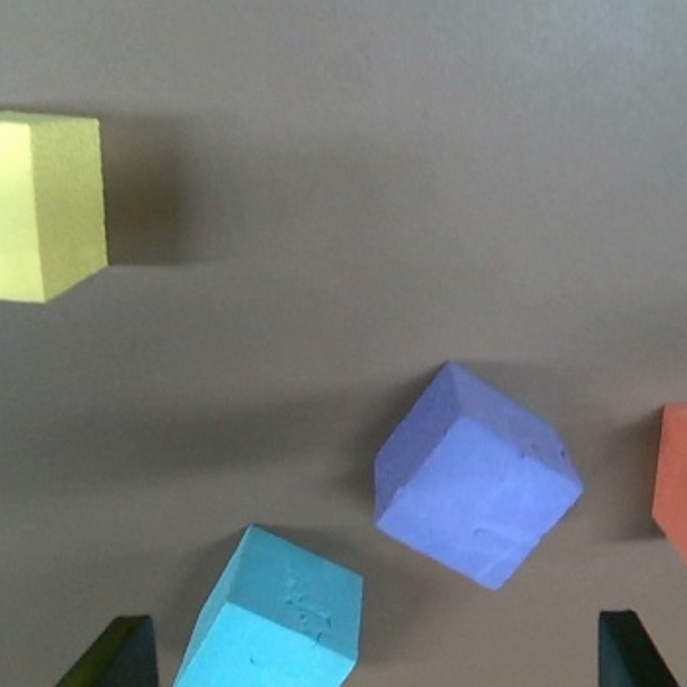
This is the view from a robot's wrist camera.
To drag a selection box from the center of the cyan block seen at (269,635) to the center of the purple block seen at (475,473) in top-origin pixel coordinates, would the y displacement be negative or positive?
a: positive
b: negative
b: negative
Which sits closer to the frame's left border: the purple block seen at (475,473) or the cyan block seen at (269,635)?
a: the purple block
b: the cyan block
b: the cyan block
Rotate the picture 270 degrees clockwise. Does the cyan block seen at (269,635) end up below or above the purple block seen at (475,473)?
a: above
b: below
b: below
